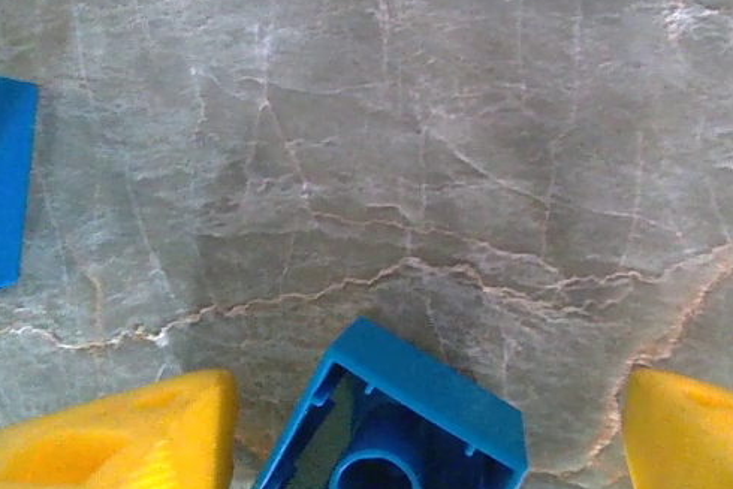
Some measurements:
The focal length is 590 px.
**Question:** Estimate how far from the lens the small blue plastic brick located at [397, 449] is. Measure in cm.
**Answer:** About 8 cm

